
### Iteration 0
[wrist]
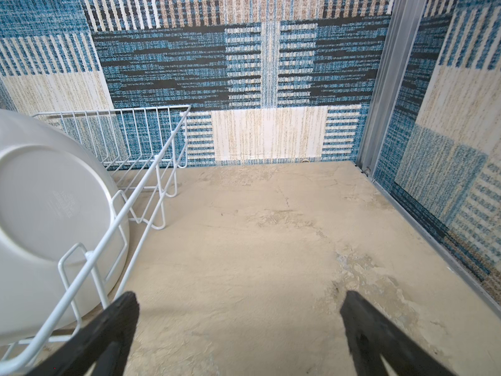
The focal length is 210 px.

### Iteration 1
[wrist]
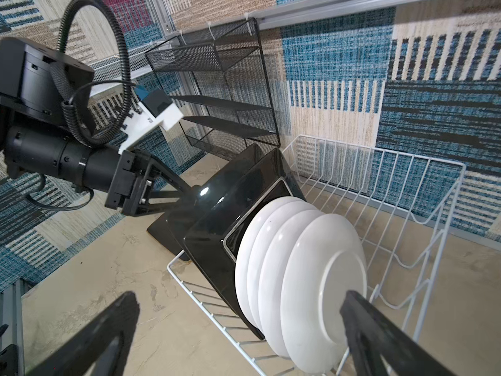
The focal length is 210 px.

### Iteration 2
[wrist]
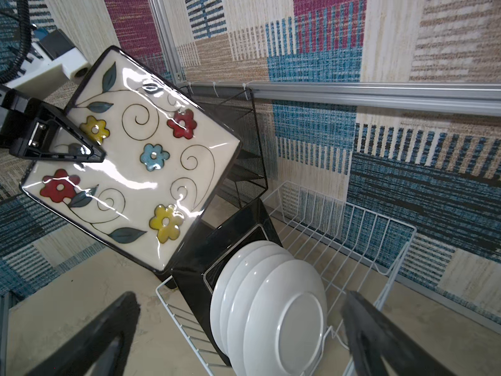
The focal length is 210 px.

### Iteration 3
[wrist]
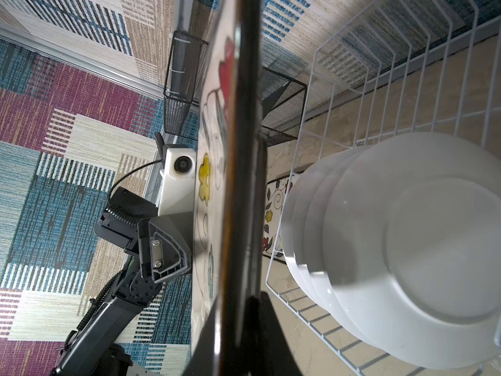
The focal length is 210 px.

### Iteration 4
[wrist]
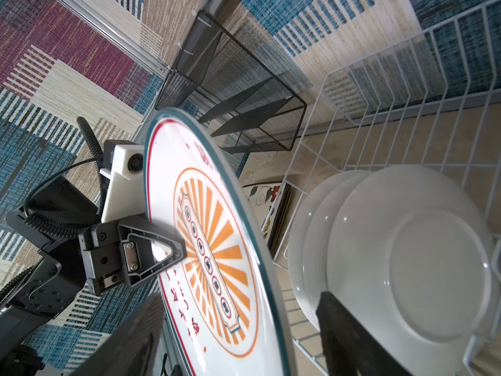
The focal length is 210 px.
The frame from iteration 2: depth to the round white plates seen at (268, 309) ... 31.0 centimeters.
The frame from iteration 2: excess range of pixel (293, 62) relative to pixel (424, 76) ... 12.9 centimeters.
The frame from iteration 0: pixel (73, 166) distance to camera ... 21.8 centimeters.
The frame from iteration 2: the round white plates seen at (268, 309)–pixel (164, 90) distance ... 32.3 centimeters.
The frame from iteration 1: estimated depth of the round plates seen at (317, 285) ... 25.9 centimeters.
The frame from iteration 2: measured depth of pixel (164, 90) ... 27.9 centimeters.
